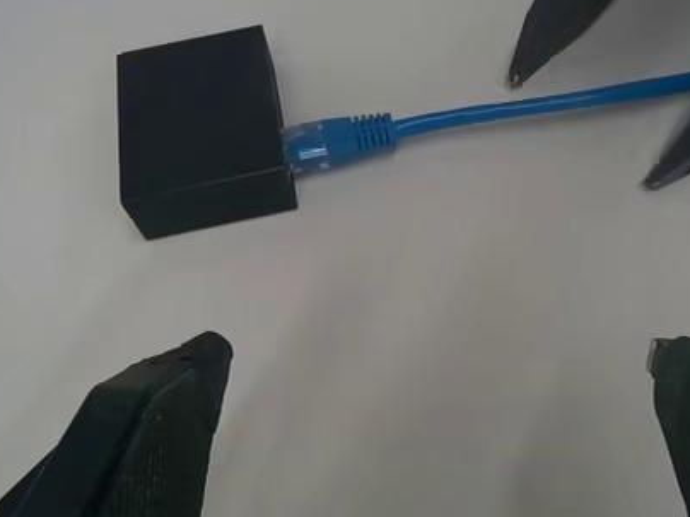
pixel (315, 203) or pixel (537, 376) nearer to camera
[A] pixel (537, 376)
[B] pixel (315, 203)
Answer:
[A] pixel (537, 376)
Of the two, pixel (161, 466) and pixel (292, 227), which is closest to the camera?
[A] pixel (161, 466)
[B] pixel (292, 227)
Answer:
[A] pixel (161, 466)
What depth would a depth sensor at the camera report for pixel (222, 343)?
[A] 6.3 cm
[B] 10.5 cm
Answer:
[B] 10.5 cm
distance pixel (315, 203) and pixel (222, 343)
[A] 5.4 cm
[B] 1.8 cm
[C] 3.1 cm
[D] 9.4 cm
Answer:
[D] 9.4 cm
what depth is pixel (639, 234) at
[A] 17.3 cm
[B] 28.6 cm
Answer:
[A] 17.3 cm
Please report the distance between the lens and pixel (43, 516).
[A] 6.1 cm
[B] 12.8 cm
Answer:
[A] 6.1 cm
